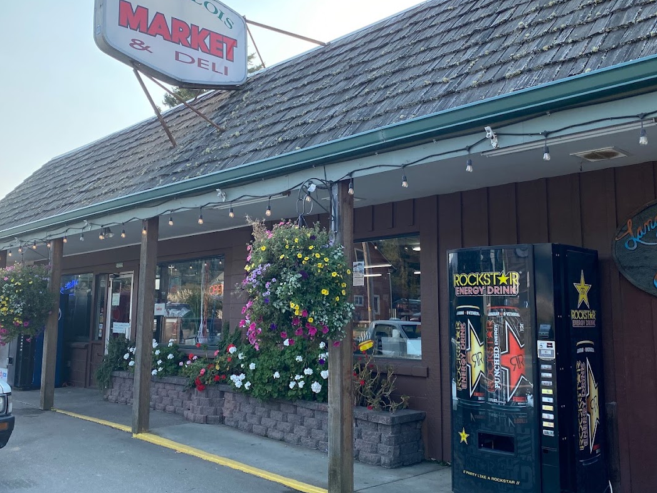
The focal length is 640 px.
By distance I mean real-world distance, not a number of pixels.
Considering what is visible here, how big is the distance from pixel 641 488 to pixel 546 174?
2.97 m

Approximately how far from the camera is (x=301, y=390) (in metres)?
7.93

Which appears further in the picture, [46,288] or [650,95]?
[46,288]

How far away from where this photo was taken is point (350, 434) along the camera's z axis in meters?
5.77

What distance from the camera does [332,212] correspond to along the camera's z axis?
5987 millimetres

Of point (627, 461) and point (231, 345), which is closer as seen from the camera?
point (627, 461)

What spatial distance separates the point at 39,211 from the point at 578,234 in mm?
9768

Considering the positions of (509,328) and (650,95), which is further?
(509,328)

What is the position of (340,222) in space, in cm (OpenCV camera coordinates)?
(11, -22, 590)

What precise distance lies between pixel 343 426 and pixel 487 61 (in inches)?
139

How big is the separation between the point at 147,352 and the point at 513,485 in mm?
4956

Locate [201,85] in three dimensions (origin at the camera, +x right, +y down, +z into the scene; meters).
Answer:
(-1.96, -2.48, 9.77)

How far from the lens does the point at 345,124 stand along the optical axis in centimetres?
637

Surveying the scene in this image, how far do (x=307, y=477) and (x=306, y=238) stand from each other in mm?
2581

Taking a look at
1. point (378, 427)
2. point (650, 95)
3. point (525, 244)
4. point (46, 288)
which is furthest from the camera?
point (46, 288)

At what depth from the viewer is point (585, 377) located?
546 centimetres

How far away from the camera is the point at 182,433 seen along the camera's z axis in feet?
27.9

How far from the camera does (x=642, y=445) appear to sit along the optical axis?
5.62m

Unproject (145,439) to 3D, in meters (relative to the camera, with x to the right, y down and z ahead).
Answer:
(-2.32, 2.44, 8.09)

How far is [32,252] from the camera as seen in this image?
14.5m

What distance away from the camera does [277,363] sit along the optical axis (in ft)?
27.0

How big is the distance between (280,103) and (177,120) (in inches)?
141

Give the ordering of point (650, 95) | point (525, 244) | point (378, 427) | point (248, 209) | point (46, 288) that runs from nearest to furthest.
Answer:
point (650, 95) → point (525, 244) → point (378, 427) → point (248, 209) → point (46, 288)
